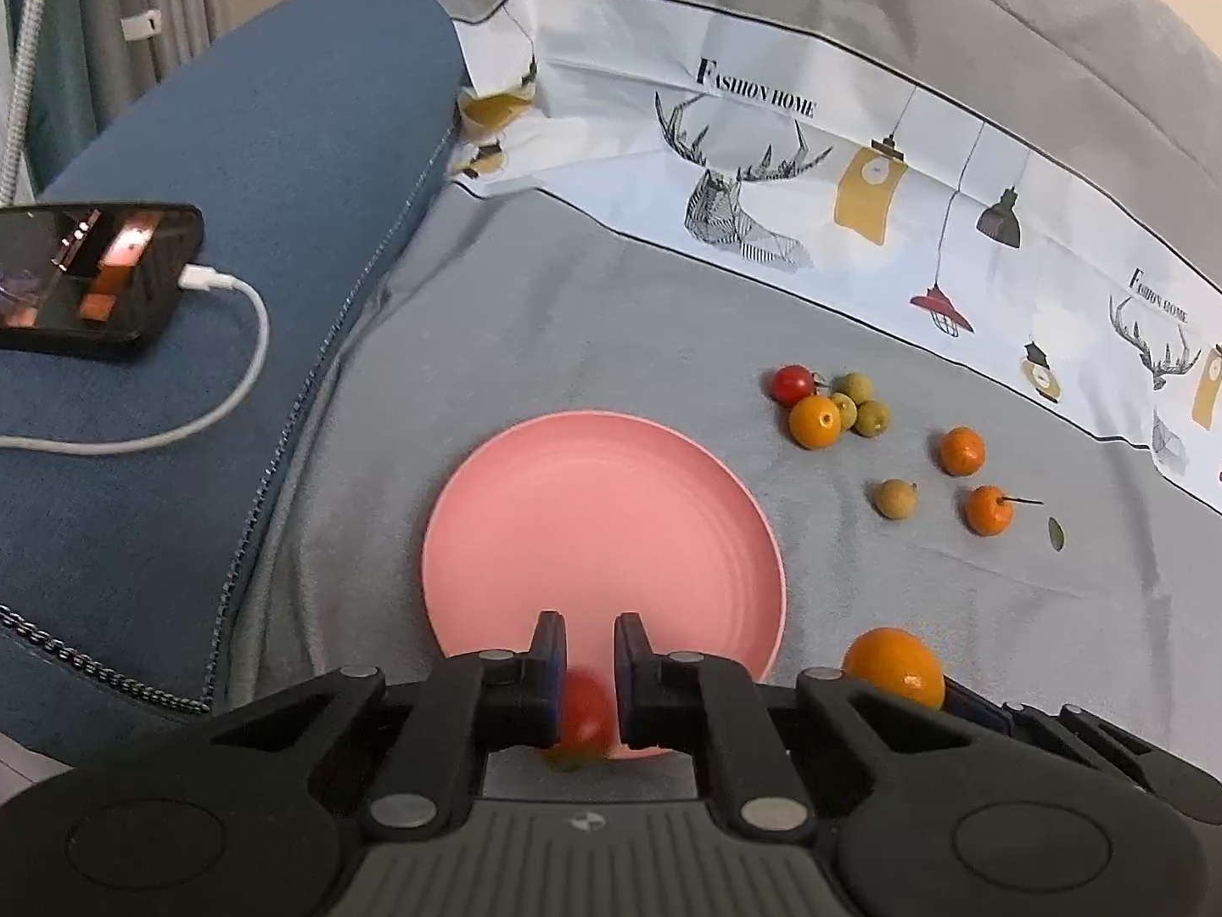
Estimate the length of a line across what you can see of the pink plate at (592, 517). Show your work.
Real size: about 19.8 cm
Edge pixels: (434, 510), (785, 592)
Size in pixels = sqrt((785 - 434)^2 + (592 - 510)^2) = 360 px
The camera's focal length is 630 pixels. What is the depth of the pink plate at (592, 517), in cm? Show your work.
Distance from the camera = focal length * real size / size in pixels = 630 * 19.8 / 360 = 34.6 cm
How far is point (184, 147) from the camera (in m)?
0.244
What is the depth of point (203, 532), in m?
0.234
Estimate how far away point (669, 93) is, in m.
0.535
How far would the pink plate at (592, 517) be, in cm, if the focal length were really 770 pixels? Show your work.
Distance from the camera = focal length * real size / size in pixels = 770 * 19.8 / 360 = 42.4 cm
